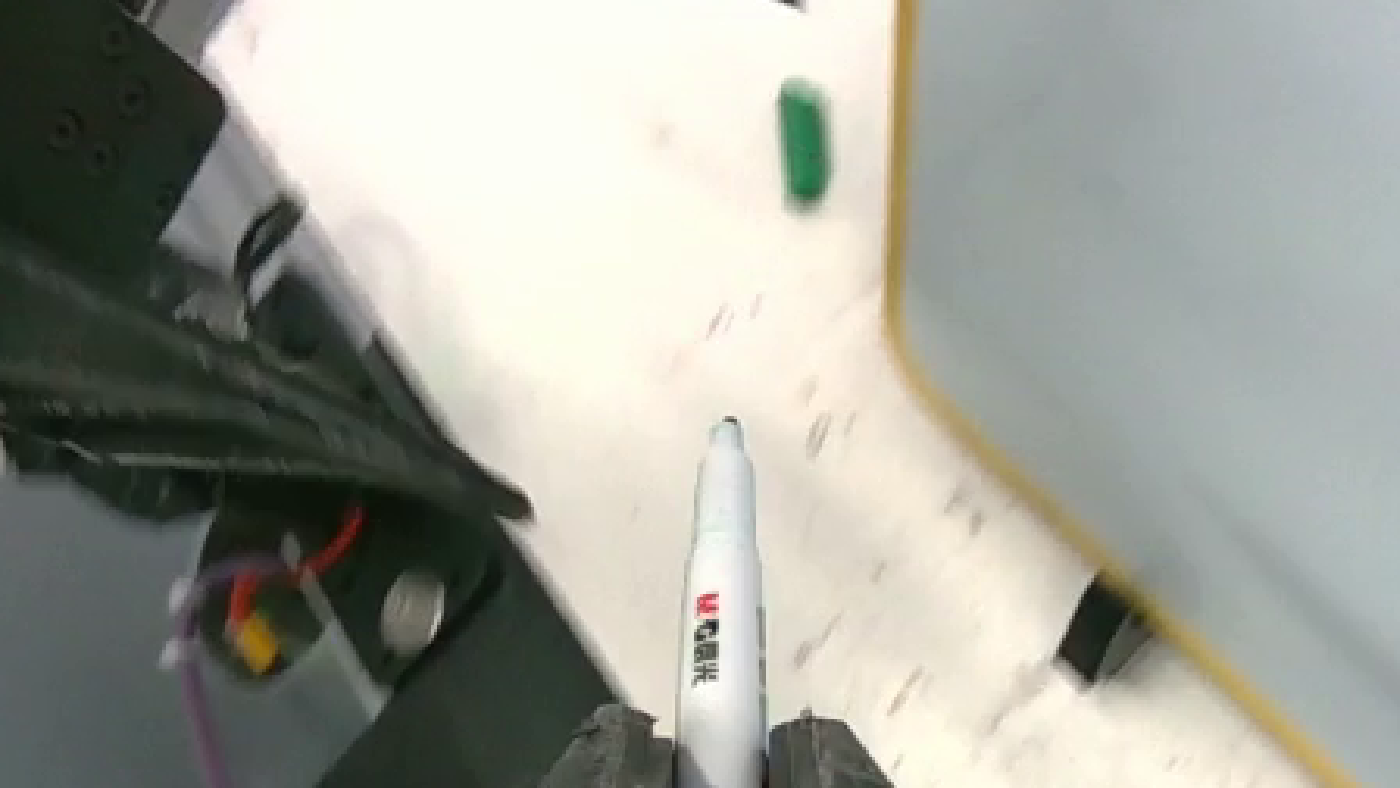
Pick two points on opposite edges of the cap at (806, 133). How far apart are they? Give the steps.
Real size ≈ 4.5 cm
Edge pixels: (806, 82), (806, 211)
Size in the image = 211 - 82 = 129 px
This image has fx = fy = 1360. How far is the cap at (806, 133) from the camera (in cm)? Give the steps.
Distance from the camera = focal length · real size / size in the image = 1360 · 4.5 / 129 = 47.4 cm
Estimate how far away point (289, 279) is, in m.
0.599
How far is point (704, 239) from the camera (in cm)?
48.0
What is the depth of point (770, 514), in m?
0.442
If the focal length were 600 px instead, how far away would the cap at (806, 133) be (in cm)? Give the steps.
Distance from the camera = focal length · real size / size in the image = 600 · 4.5 / 129 = 20.9 cm
